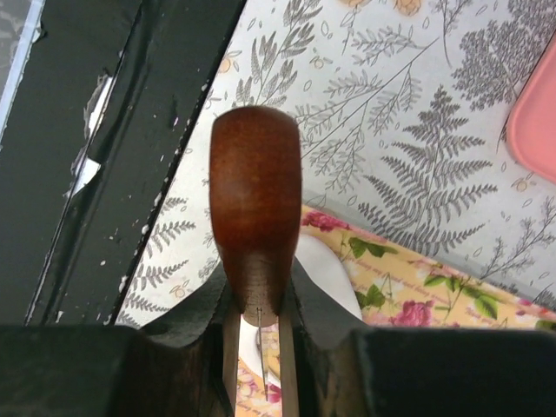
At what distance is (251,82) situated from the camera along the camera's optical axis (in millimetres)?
266

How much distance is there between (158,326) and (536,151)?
1.000ft

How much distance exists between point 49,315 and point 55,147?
134 millimetres

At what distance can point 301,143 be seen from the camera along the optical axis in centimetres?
27.6

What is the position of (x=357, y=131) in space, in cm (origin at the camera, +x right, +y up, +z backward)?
(5.8, 5.6, -27.6)

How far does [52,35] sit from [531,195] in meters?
0.366

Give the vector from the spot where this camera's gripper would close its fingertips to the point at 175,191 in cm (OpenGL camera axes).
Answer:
(-6.9, 3.3, -12.8)

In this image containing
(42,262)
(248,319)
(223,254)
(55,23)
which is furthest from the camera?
(42,262)

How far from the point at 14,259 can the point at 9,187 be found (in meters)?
0.056

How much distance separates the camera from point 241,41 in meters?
0.260

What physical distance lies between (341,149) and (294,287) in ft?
0.628

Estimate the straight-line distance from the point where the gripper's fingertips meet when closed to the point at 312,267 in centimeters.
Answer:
14.2

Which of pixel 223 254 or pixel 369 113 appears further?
pixel 369 113

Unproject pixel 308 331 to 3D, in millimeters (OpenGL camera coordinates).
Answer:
(6, -24, -72)

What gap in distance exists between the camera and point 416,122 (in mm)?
277

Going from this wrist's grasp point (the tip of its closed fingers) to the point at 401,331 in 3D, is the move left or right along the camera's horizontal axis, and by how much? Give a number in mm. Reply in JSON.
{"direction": "right", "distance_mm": 19}

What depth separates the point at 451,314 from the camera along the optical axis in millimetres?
302

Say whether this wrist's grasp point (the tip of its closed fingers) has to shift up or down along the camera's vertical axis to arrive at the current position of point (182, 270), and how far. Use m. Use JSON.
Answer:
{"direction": "down", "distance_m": 0.028}

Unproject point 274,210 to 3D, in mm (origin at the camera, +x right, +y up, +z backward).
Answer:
(-1, 0, -64)

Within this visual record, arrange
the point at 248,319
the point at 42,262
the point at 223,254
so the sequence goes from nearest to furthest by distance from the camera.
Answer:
the point at 223,254, the point at 248,319, the point at 42,262

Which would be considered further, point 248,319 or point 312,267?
point 312,267

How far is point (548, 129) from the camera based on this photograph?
0.280 meters

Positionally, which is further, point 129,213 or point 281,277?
point 129,213

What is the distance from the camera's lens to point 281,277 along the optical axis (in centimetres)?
8.7

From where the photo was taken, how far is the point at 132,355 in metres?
0.033

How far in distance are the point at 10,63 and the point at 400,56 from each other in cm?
27.2

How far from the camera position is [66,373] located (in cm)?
3.0
